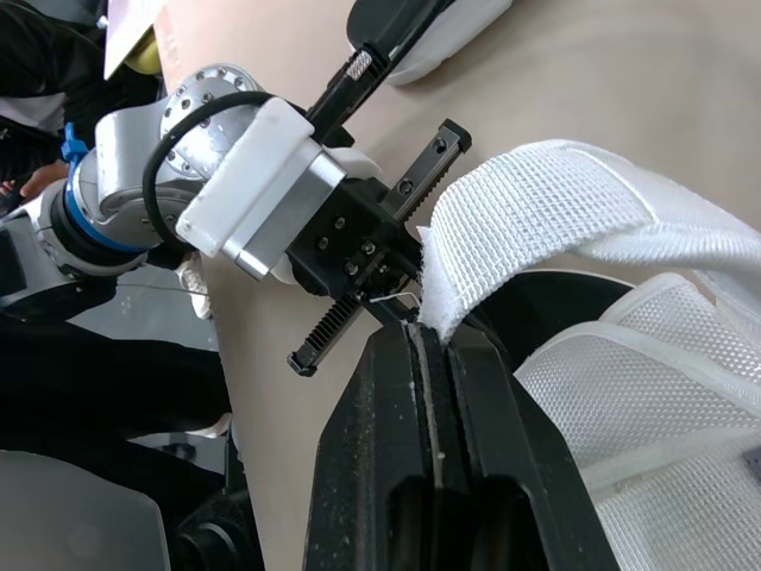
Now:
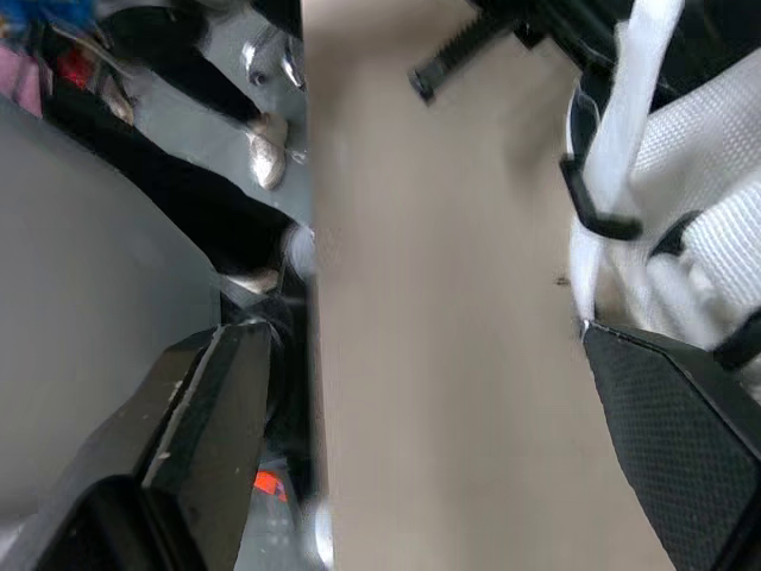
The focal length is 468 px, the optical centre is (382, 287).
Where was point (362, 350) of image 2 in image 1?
out of view
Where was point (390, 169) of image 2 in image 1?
[302, 390]
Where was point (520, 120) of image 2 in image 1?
hidden
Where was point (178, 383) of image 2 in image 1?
on the gripper
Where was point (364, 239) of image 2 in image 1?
[292, 461]
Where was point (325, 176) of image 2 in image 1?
[247, 398]
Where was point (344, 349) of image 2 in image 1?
out of view
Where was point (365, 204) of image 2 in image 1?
[287, 424]
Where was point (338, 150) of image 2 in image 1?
[254, 372]
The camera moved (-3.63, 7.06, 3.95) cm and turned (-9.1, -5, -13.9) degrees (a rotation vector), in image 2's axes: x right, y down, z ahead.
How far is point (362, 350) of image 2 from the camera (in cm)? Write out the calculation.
Match in image 1: out of view, so can't triangulate
Depth: about 23.0 cm
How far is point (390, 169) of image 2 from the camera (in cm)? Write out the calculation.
Match in image 1: (302, 390)
Lens distortion: small
Corrected for the turn = (302, 390) rotated by (9.1, 5, 13.9) degrees = (332, 297)
Disparity in y = 297 - 169 = 128 px
Pixels from centre = 297 - 287 = 10 px
Depth = (focal length * move down - pixels from centre * move ahead) / disparity = (468 * 7.06 - 10 * 3.95) / 128 = (3304.08 - 39.5) / 128 = 3264.58 / 128 = 25.5 cm
